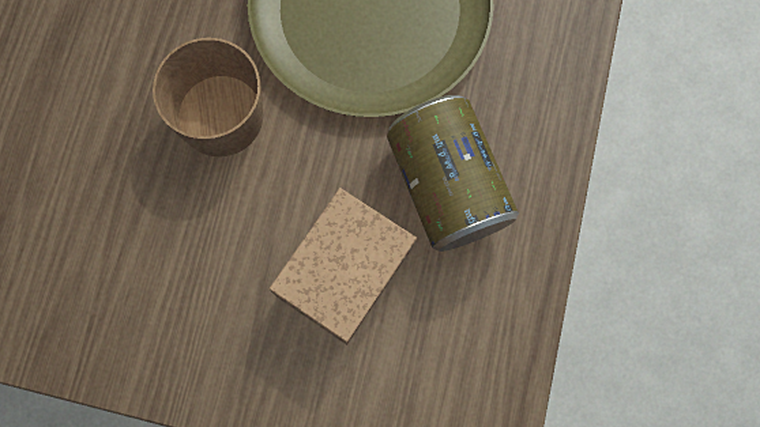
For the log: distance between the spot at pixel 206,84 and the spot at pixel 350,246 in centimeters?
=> 21 cm
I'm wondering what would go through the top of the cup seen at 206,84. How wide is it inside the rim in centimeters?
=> 8 cm
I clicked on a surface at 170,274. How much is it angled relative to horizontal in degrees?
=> 0 deg
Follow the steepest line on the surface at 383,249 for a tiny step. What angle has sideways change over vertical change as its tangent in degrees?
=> 90 deg
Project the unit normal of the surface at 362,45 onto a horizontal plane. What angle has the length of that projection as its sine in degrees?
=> 0 deg
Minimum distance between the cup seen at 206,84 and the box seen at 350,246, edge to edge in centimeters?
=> 9 cm
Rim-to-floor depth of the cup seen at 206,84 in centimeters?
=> 6 cm
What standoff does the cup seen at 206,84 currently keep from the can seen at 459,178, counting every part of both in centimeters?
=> 11 cm
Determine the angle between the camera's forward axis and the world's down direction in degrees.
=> 14 deg
